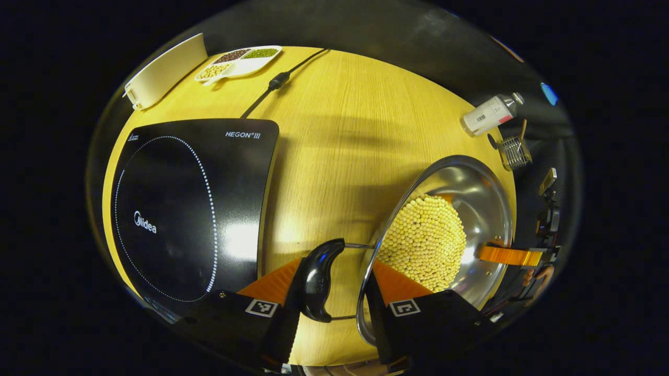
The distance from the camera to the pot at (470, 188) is 17 centimetres.
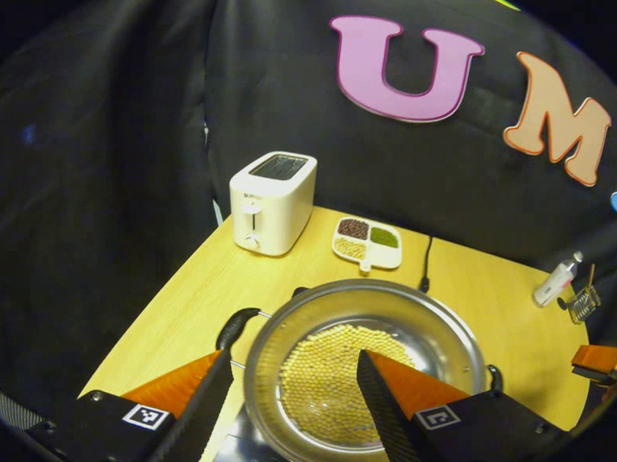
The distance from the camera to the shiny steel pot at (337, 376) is 25 centimetres.
